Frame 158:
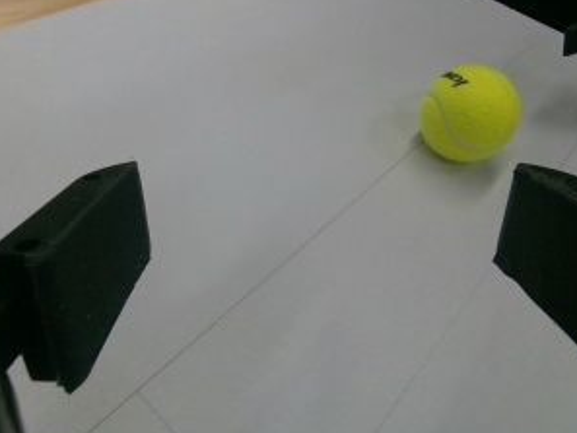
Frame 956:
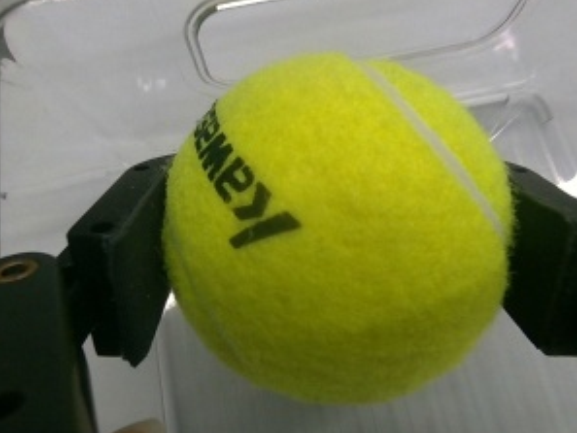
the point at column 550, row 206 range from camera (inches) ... 3
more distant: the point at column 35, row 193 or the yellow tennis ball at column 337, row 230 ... point at column 35, row 193
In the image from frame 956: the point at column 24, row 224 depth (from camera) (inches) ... 6
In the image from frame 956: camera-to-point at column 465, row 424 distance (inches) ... 5
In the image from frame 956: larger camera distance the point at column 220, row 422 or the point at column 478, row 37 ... point at column 478, row 37
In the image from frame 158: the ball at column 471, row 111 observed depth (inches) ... 11
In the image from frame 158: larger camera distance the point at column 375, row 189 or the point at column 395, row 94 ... point at column 395, row 94
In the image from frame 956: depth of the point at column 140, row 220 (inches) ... 3
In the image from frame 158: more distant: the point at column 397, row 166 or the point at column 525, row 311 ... point at column 397, row 166
